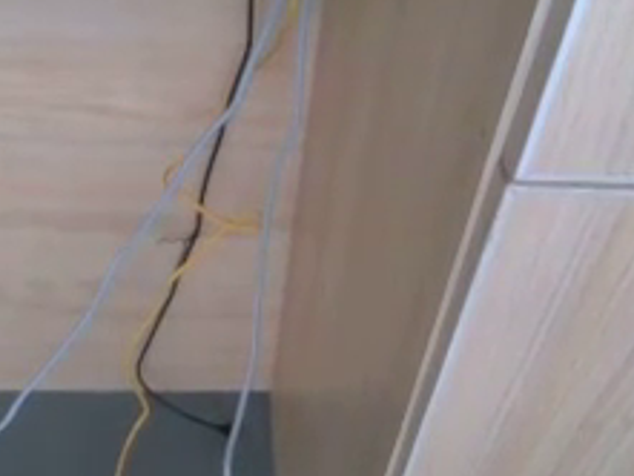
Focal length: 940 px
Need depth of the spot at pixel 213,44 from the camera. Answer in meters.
approx. 0.884 m
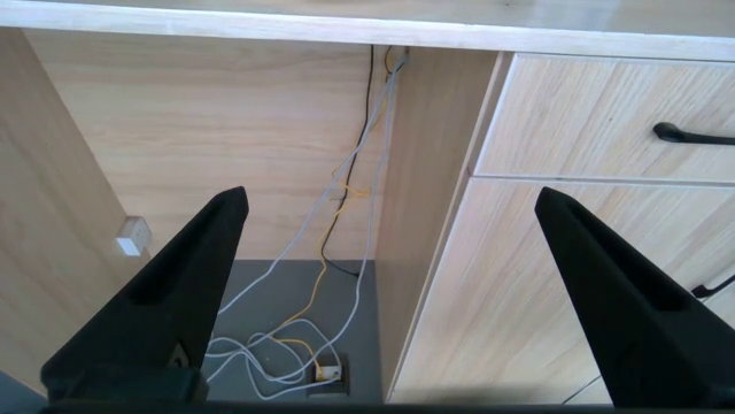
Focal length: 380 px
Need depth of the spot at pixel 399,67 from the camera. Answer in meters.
approx. 0.740 m
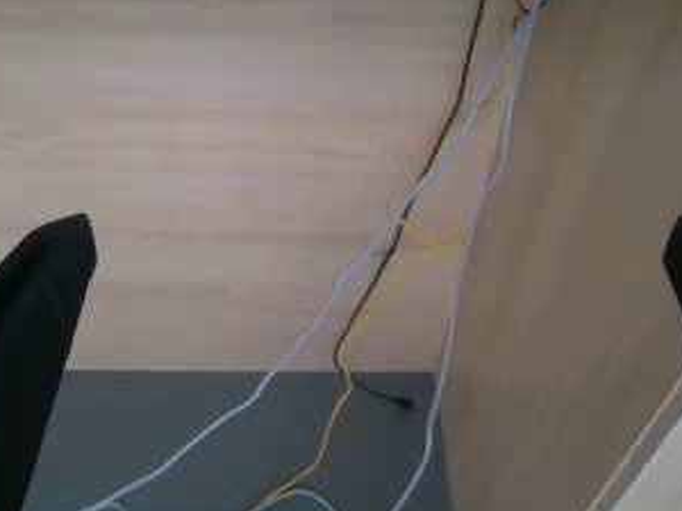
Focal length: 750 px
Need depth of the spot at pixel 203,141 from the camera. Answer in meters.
approx. 0.923 m
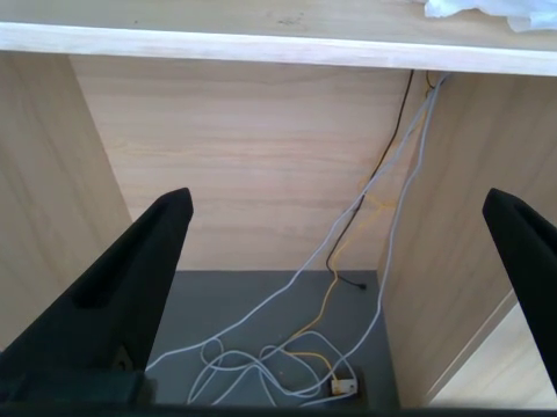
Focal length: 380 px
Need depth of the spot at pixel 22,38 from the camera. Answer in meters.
approx. 0.280 m
